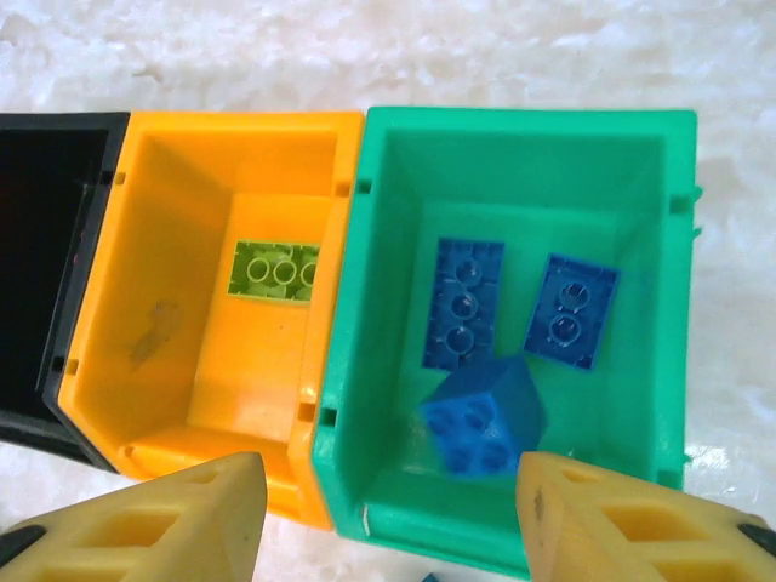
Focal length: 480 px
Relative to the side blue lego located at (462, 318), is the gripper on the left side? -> Yes.
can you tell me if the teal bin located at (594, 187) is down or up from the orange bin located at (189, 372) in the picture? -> up
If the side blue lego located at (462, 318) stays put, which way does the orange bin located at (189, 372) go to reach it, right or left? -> right
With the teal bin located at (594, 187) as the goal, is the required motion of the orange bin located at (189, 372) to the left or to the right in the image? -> right
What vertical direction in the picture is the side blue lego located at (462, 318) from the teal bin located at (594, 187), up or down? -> down
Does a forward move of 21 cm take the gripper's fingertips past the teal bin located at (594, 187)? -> Yes.
